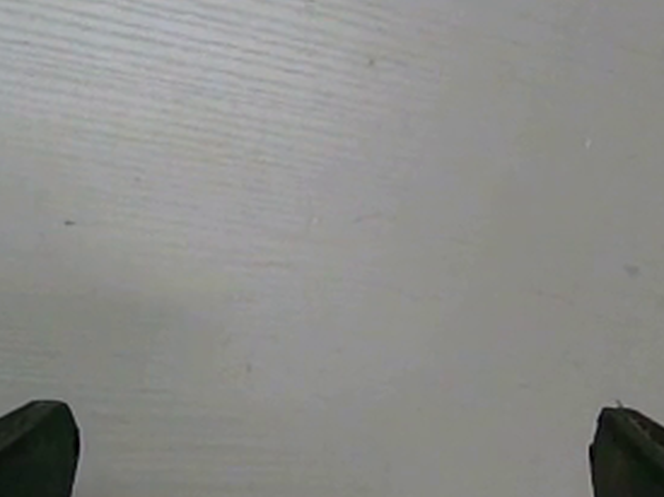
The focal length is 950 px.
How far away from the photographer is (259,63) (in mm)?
320

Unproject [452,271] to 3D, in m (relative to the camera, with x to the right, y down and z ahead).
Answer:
(0.044, 0.009, 0.343)

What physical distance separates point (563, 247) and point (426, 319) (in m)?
0.06

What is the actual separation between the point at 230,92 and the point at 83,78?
0.153ft

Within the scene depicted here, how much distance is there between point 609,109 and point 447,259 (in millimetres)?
88

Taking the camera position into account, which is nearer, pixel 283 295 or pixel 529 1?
pixel 283 295

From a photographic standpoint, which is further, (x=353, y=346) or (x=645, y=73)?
(x=645, y=73)

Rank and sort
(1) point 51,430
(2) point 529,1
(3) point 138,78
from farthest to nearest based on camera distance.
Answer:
(2) point 529,1 > (3) point 138,78 > (1) point 51,430

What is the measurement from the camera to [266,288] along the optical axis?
321mm

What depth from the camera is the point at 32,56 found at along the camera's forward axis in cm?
29.8

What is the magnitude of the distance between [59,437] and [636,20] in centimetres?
29.5

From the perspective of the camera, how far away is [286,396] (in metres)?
0.32

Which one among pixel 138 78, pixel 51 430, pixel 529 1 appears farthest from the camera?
pixel 529 1

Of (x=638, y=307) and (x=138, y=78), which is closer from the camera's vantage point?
(x=138, y=78)

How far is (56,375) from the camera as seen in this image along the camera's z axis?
30.1cm

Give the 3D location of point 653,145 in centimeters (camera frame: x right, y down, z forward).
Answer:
(12.5, -4.0, 36.9)

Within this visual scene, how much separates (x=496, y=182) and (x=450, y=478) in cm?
11.0

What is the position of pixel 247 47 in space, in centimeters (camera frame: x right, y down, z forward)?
(-2.7, -6.6, 31.8)

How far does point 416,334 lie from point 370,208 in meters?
0.05

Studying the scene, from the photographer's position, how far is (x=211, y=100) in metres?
0.32

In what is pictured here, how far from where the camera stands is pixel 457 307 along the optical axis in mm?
343

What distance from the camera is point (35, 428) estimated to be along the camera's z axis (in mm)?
134

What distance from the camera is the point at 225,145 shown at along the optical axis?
31.6cm
